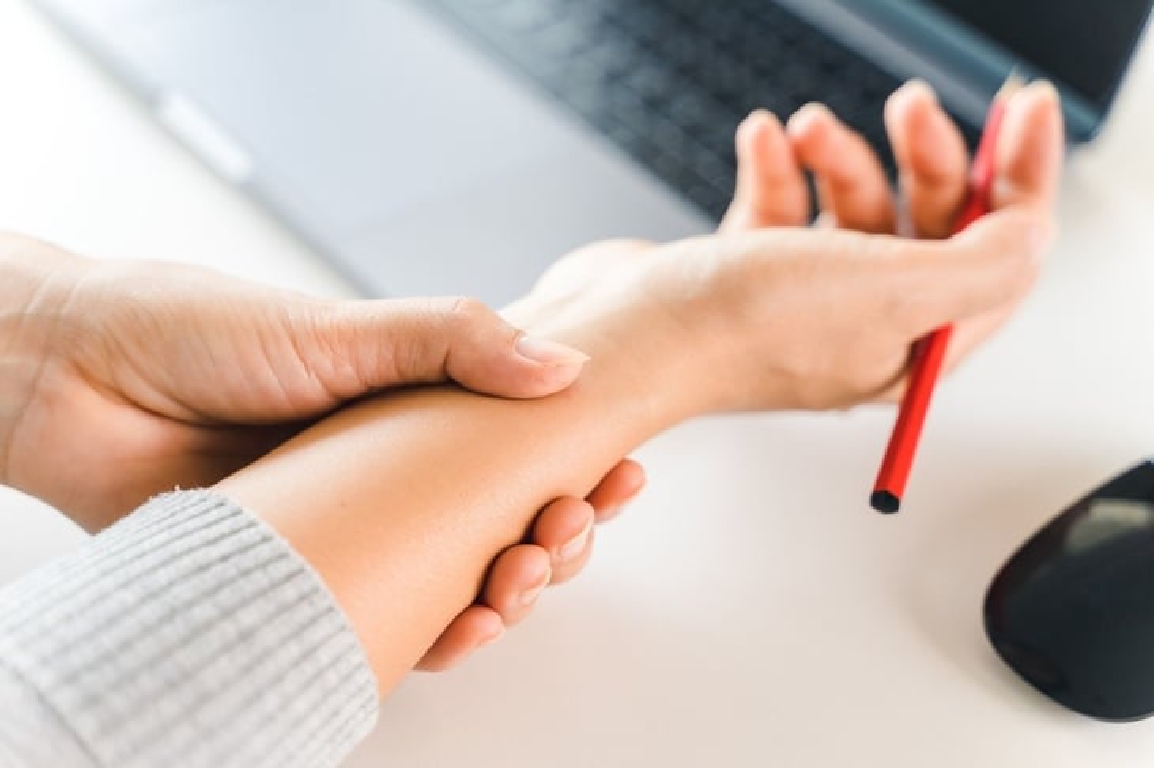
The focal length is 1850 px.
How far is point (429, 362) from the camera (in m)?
0.470
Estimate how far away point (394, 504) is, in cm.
44.8
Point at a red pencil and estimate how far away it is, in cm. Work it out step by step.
Location: (939, 337)
Opposite edges: (882, 511), (1012, 75)
Span in pixels = √((1012 - 882)² + (511 - 75)²) = 455 px
Actual span ≈ 12.5 cm
Depth = focal length × actual span / span in pixels = 1850 × 12.5 / 455 = 50.8 cm
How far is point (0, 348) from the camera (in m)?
0.480
